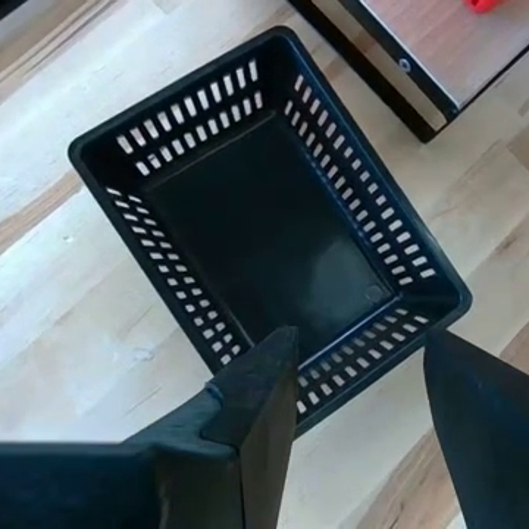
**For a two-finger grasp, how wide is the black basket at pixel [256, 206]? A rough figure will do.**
Looks like 11 centimetres.

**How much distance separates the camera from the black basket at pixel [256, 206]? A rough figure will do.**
Its depth is about 26 centimetres.

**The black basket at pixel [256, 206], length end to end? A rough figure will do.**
16 centimetres.

